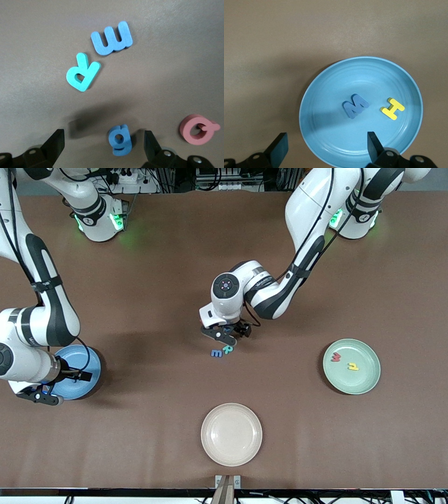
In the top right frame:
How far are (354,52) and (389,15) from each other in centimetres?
7.7

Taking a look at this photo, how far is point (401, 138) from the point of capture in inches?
9.37

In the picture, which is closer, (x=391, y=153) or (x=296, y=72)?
(x=391, y=153)

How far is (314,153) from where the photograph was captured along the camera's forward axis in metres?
0.223

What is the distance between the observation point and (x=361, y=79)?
22.2 cm

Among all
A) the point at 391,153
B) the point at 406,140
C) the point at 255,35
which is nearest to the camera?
the point at 391,153

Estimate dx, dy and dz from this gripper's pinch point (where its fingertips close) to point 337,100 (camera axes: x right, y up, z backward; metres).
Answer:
(0.013, 0.032, -0.064)

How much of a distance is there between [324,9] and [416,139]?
283 millimetres

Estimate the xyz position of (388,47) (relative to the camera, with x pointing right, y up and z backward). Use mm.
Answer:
(83, 60, -217)

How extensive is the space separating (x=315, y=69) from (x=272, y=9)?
10.6 cm

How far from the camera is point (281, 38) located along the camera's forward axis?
8.10 inches

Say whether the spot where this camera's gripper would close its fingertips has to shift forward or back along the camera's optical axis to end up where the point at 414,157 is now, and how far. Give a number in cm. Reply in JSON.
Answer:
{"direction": "back", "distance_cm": 6.5}

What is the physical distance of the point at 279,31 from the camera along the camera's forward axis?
0.667 feet

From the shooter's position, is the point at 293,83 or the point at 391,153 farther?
the point at 293,83

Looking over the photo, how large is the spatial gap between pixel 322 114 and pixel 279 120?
77 mm

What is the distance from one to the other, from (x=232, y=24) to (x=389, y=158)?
0.260 meters

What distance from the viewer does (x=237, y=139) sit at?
23.9 centimetres

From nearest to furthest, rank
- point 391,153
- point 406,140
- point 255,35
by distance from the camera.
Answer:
point 391,153 < point 255,35 < point 406,140

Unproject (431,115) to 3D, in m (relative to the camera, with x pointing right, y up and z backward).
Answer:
(0.175, -0.056, -0.248)

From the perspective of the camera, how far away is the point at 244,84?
218 mm

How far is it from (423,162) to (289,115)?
20.0cm

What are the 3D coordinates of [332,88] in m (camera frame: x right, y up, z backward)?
(-0.007, -0.006, -0.221)

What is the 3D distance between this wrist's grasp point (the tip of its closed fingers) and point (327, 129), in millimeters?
76

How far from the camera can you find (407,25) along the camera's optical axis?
21.1 centimetres

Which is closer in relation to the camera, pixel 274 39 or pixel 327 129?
pixel 274 39

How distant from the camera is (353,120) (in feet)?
0.778

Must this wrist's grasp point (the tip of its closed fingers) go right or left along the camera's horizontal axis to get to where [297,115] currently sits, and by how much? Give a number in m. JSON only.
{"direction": "left", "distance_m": 0.057}
